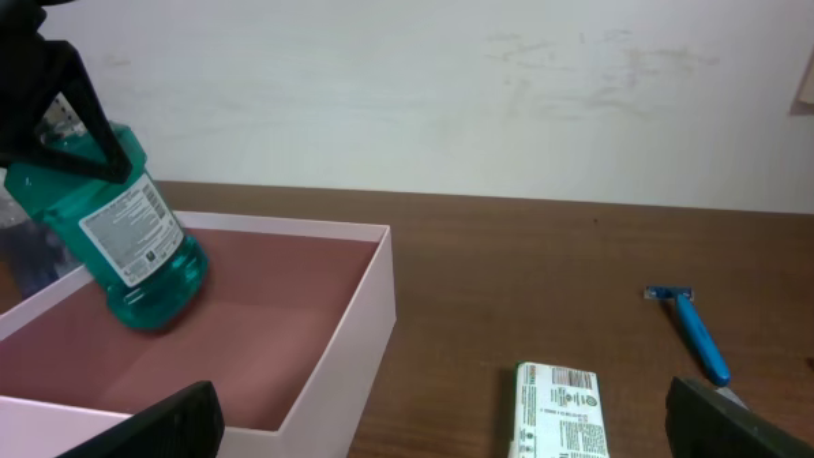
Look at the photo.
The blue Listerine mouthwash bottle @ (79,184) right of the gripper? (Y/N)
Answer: N.
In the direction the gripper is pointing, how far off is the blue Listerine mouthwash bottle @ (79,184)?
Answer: Approx. 17.8 centimeters.
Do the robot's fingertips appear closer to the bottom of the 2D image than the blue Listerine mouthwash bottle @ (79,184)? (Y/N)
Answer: Y.
